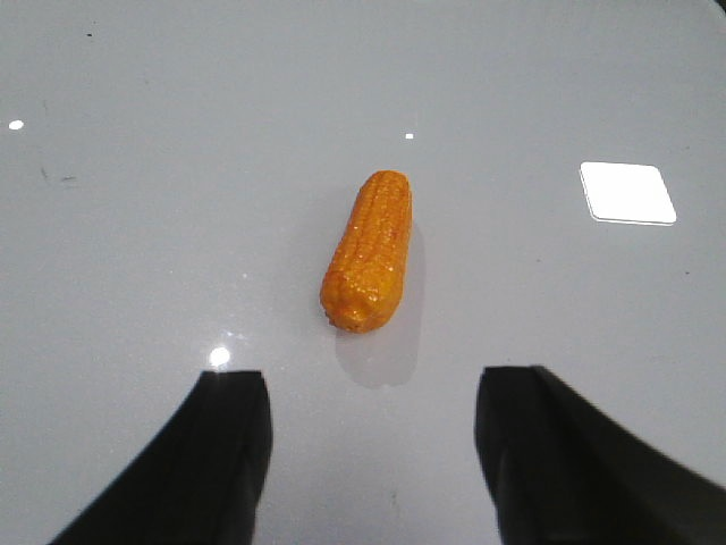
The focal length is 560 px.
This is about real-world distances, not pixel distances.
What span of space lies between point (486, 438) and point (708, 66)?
596 mm

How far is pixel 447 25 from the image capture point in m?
0.596

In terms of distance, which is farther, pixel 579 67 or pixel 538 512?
pixel 579 67

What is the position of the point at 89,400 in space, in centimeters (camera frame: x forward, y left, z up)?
(30.9, 14.8, -7.7)

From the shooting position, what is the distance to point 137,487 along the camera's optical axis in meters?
0.080

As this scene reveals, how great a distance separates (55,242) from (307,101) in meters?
0.237

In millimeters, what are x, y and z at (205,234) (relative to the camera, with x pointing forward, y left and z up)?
(392, 107, 17)

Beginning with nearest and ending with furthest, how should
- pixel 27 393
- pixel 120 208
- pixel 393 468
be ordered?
pixel 393 468 < pixel 27 393 < pixel 120 208

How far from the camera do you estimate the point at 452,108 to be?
0.498m

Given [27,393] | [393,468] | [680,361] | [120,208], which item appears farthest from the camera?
[120,208]

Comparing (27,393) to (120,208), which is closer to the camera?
(27,393)

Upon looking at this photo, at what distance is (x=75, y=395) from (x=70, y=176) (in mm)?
189

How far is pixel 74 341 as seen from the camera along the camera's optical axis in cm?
33.3

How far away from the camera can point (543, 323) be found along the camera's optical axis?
0.350 m

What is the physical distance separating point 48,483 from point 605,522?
0.945 ft

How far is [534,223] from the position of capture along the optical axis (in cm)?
40.6

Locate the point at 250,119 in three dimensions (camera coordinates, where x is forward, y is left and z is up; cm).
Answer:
(48.0, 9.4, 11.9)

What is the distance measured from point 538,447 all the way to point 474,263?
29.5 centimetres

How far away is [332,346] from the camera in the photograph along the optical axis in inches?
13.18

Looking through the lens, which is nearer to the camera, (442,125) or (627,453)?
(627,453)

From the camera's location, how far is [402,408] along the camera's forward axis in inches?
12.21

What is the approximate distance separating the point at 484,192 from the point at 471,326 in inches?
4.93

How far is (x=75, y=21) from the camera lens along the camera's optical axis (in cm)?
57.9
